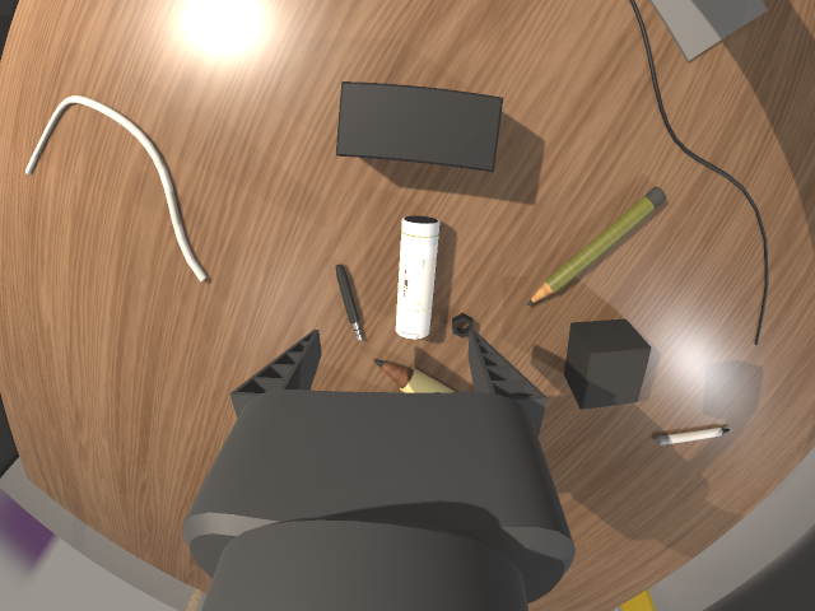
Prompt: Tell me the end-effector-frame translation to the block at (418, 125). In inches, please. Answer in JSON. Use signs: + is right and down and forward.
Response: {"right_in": 0.4, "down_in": -3.9, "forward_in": 0.8}

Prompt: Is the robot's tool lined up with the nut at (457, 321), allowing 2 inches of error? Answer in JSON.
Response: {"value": true}

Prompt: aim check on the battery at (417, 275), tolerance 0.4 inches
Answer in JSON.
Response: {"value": false}

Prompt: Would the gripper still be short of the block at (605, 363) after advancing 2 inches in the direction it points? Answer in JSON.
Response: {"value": false}

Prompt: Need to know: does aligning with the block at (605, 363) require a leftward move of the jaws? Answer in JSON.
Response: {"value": false}

